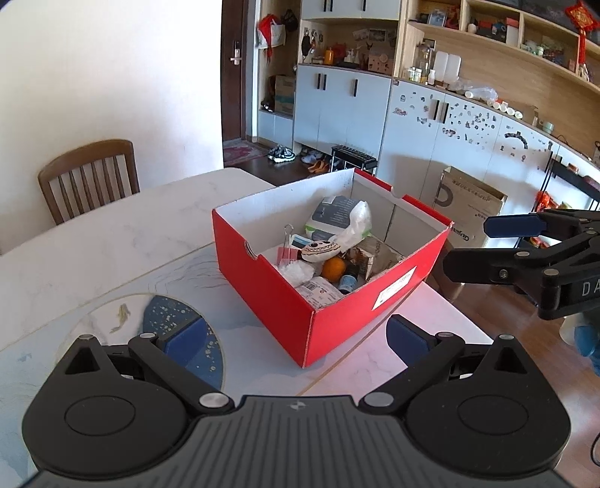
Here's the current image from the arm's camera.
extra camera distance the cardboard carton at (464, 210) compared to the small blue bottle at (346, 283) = 45.2 inches
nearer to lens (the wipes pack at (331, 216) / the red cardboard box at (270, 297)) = the red cardboard box
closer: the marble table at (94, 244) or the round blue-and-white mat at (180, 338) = the round blue-and-white mat
